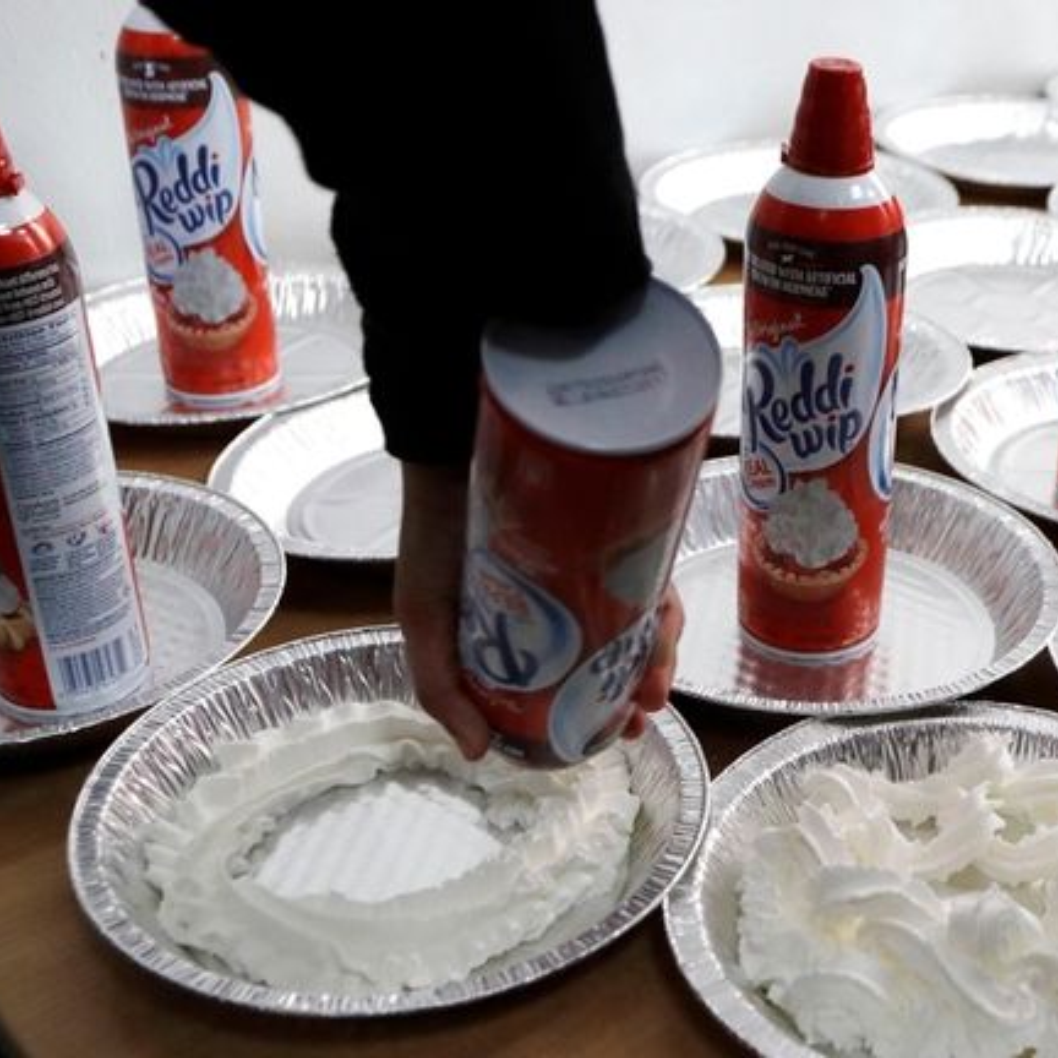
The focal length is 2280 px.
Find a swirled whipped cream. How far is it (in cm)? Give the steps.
Pixel: (383, 858)
Edges: (148, 868), (628, 833)
Span in the image = sqrt((628 - 148)^2 + (868 - 833)^2) = 481 px
Actual span ≈ 17.1 cm
Distance = focal length * actual span / span in the image = 2280 * 17.1 / 481 = 81.1 cm
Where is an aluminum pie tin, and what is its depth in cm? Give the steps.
Pixel: (309, 691)
Edges: (74, 809), (696, 843)
Span in the image = sqrt((696 - 74)^2 + (843 - 809)^2) = 623 px
Actual span ≈ 22.7 cm
Distance = focal length * actual span / span in the image = 2280 * 22.7 / 623 = 83.1 cm
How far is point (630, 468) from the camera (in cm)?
65.5
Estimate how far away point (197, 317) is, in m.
1.091
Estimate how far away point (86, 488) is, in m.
0.847
